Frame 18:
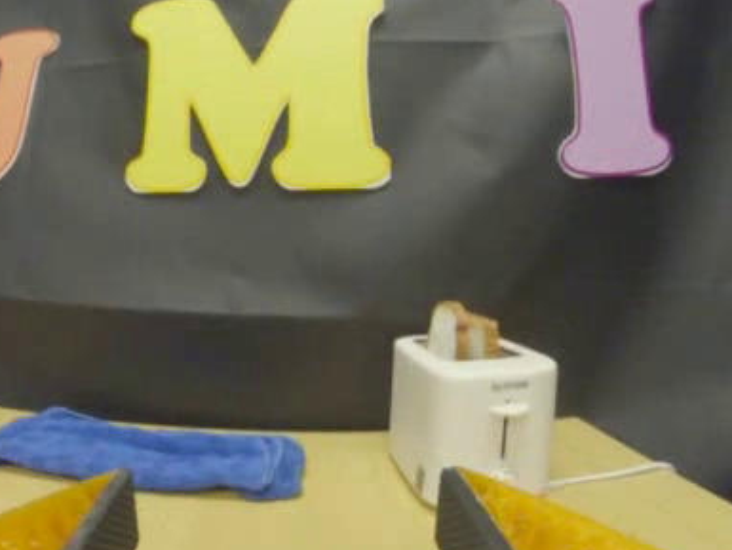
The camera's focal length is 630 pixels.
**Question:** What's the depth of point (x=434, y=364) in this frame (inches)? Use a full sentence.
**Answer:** Seen from the camera, point (x=434, y=364) lies at a depth of 21.6 in.

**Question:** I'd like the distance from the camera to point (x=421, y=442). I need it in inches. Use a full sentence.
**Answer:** The estimated depth of point (x=421, y=442) from the camera is 22.1 in.

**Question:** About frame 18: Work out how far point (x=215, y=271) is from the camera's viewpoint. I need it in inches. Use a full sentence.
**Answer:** From the lens, point (x=215, y=271) is about 29.3 in away.

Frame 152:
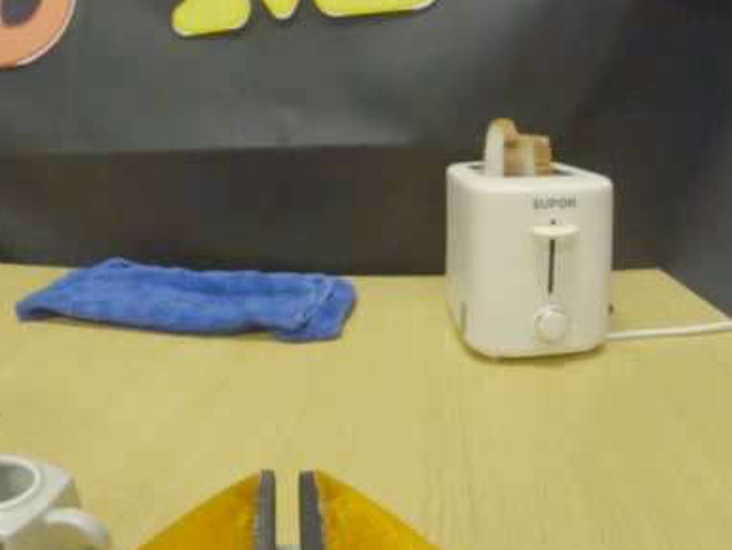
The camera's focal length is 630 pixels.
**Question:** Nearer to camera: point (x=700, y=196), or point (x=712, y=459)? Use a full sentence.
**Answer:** Between point (x=700, y=196) and point (x=712, y=459), the one that comes first in depth is point (x=712, y=459).

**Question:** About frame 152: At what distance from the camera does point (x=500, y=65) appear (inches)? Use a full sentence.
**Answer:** From where the picture was taken, point (x=500, y=65) is about 24.5 in away.

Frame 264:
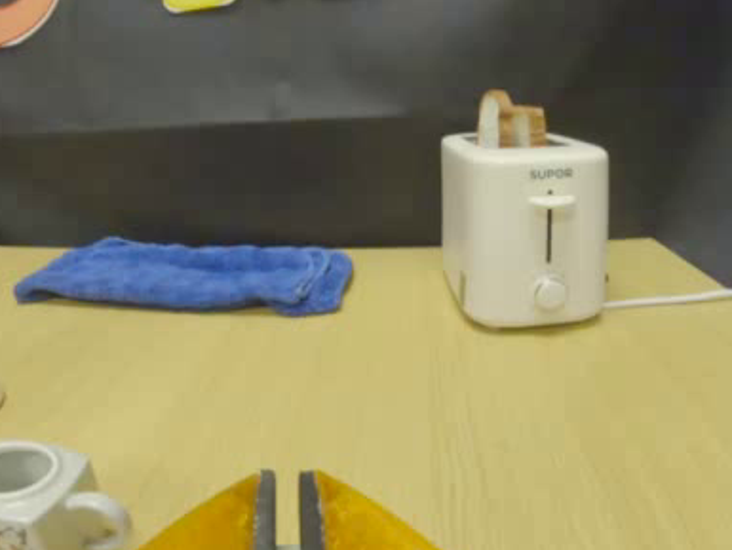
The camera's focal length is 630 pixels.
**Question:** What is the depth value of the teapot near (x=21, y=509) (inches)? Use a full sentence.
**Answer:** The teapot near (x=21, y=509) is at a depth of 7.5 in.

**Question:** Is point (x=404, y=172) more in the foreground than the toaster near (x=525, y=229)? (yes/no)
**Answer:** No.

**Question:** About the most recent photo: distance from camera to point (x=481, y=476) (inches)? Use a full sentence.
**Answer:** From where the picture was taken, point (x=481, y=476) is about 12.0 in away.

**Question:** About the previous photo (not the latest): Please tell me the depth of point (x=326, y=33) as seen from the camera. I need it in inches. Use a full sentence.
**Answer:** The camera sees point (x=326, y=33) at a depth of 26.5 in.

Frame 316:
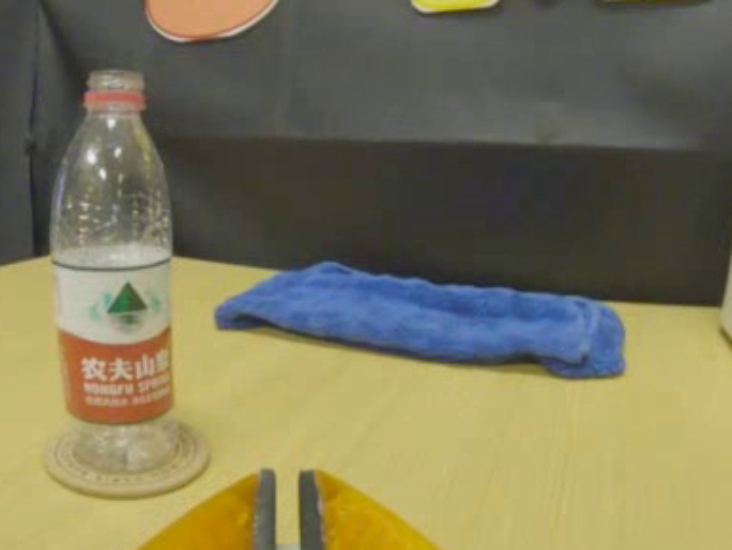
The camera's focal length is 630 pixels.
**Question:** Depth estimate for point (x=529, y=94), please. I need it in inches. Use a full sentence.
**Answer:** The camera sees point (x=529, y=94) at a depth of 23.8 in.

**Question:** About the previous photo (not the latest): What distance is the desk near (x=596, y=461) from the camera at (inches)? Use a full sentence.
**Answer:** From the lens, the desk near (x=596, y=461) is about 12.0 in away.

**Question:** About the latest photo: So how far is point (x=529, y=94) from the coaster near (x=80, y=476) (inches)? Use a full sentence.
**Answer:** Taking depth into account, point (x=529, y=94) and the coaster near (x=80, y=476) are 22.5 in apart.

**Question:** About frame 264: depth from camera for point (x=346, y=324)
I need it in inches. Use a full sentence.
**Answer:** Seen from the camera, point (x=346, y=324) lies at a depth of 21.0 in.

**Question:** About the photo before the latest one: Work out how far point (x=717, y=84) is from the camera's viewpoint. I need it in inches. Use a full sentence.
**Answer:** In camera coordinates, point (x=717, y=84) has a depth of 22.3 in.

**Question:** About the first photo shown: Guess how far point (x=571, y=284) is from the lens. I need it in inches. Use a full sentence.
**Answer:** The camera depth at point (x=571, y=284) is 28.3 in.

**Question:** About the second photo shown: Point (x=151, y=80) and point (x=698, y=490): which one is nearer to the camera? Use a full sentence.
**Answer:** Depth-wise, of point (x=151, y=80) and point (x=698, y=490), the nearer is point (x=698, y=490).

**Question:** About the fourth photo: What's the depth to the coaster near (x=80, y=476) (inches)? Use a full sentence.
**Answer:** Relative to the camera, the coaster near (x=80, y=476) sits at a depth of 10.8 in.

